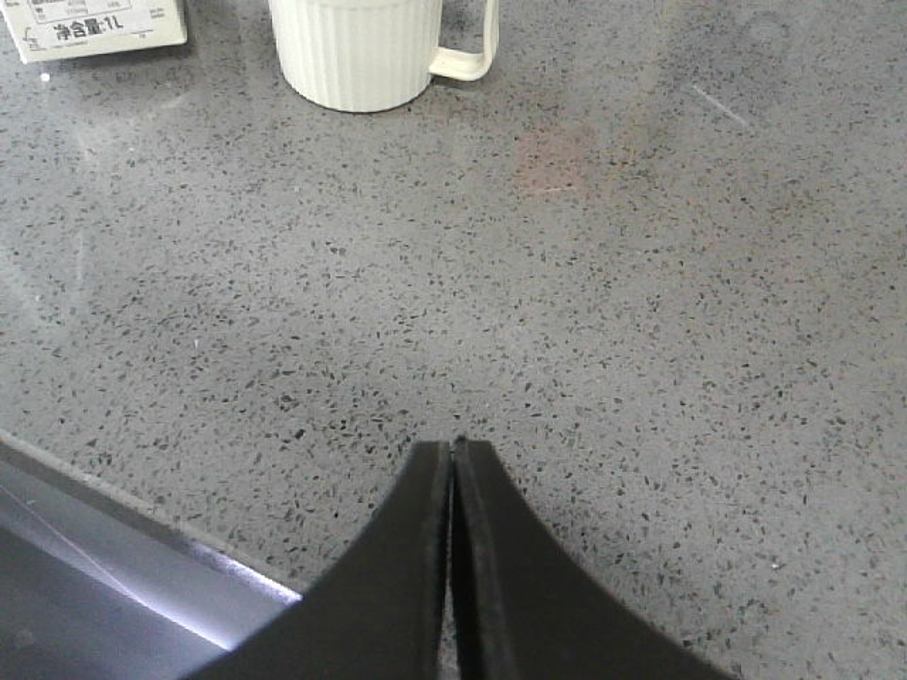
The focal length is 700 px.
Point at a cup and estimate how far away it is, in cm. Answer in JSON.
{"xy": [355, 55], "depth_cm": 29.9}
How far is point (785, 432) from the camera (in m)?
0.247
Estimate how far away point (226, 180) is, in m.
0.294
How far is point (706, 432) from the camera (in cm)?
24.4
